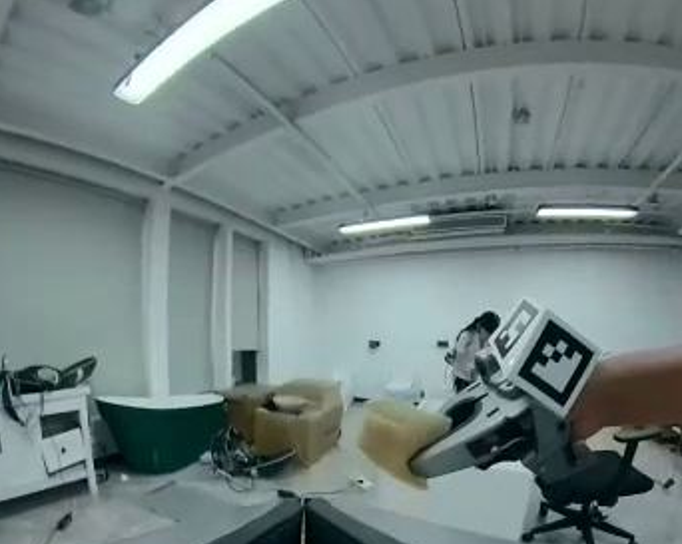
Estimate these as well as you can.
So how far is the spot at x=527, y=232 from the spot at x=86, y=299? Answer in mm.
Roughly 5484 millimeters

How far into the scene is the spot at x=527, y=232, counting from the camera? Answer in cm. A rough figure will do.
Roughly 426 centimeters

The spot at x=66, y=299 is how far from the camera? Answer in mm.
Roughly 1968 millimeters

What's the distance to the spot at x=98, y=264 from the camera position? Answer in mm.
Roughly 2313 millimeters

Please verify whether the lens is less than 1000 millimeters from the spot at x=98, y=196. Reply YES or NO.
NO

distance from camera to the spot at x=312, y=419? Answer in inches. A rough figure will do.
Roughly 94 inches

